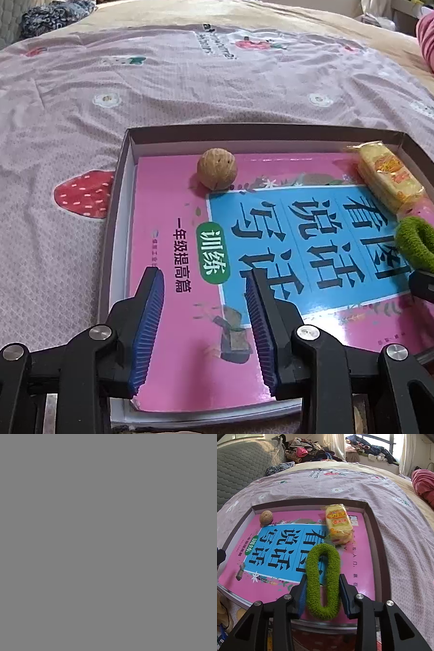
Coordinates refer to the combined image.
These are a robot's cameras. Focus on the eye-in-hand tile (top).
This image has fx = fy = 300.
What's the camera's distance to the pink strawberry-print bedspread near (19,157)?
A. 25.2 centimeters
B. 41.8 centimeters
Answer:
A. 25.2 centimeters
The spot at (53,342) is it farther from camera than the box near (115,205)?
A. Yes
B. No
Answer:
B. No
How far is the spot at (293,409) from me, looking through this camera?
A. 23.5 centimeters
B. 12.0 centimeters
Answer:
B. 12.0 centimeters
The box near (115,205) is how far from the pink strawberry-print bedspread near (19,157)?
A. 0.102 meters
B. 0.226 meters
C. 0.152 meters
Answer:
C. 0.152 meters
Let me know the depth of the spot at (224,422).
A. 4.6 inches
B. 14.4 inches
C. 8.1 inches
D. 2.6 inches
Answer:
A. 4.6 inches
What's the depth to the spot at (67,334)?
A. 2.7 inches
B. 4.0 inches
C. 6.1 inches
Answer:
C. 6.1 inches
